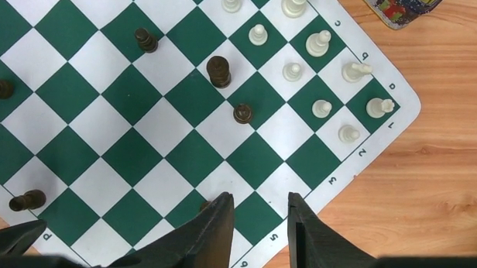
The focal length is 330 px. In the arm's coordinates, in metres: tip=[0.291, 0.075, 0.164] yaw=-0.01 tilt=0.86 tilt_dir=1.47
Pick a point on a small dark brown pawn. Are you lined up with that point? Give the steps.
Small dark brown pawn: at (31, 201)
Going straight down, the gripper lands at: (251, 177)
Gap right in the image ≈ -0.177 m
Gap up in the image ≈ -0.017 m
Image right, in the arm's axes = (cos(yaw), sin(yaw)) = (cos(-0.01), sin(-0.01)) = (1.000, -0.010)
Image up, in the arm's axes = (-sin(yaw), cos(yaw)) = (0.010, 1.000)
Move = gap right × image right + gap up × image up = -0.177 × (1.000, -0.010) + (-0.017) × (0.010, 1.000) = (-0.177, -0.015) m
Target = tip + move = (0.291, 0.075) + (-0.177, -0.015) = (0.114, 0.060) m
Distance to move = √((-0.177)² + (-0.015)²) = 0.178 m
Lined up (within 0.02 m)? 0.178 ≥ 0.02, so no
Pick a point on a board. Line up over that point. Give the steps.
Board: at (113, 132)
Going straight down, the gripper lands at: (251, 177)
Gap right in the image ≈ -0.116 m
Gap up in the image ≈ 0.039 m
Image right, in the arm's axes = (cos(yaw), sin(yaw)) = (cos(-0.01), sin(-0.01)) = (1.000, -0.010)
Image up, in the arm's axes = (-sin(yaw), cos(yaw)) = (0.010, 1.000)
Move = gap right × image right + gap up × image up = -0.116 × (1.000, -0.010) + 0.039 × (0.010, 1.000) = (-0.116, 0.040) m
Target = tip + move = (0.291, 0.075) + (-0.116, 0.040) = (0.175, 0.115) m
Distance to move = √((-0.116)² + 0.040²) = 0.123 m
Already lined up (within 0.02 m)? 0.123 ≥ 0.02, so no
